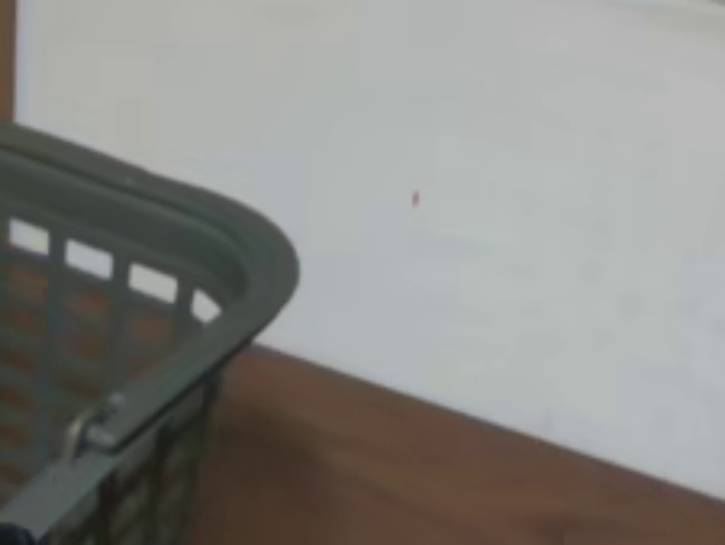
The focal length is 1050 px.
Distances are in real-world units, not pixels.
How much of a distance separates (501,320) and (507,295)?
0.02 metres

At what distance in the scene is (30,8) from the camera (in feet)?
2.68

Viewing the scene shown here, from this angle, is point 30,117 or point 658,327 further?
point 30,117

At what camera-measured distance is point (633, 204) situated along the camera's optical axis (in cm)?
71.5

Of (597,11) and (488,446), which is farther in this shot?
(488,446)

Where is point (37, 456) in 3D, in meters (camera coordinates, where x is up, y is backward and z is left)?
(-0.092, -0.555, 0.163)

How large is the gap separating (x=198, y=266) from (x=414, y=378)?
1.324 feet

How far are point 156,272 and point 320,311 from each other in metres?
0.35

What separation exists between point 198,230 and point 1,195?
110 mm

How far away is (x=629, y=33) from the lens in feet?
2.18

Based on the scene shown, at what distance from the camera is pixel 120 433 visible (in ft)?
1.12

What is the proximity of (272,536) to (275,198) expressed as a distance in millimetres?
258

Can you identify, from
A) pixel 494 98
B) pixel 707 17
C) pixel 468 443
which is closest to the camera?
pixel 707 17

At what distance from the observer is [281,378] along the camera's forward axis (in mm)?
853

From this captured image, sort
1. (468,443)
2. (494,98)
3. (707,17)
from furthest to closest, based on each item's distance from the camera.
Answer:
(468,443)
(494,98)
(707,17)

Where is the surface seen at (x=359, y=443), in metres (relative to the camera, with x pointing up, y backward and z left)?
(-0.126, -0.792, 0.000)

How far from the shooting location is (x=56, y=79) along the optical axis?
33.03 inches

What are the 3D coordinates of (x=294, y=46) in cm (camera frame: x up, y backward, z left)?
(16.3, -75.4, 4.7)

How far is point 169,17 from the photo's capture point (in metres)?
0.78

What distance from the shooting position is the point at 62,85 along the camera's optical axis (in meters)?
0.84

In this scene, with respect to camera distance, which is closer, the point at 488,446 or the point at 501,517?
the point at 501,517

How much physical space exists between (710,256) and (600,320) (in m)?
0.10

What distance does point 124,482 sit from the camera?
15.47 inches
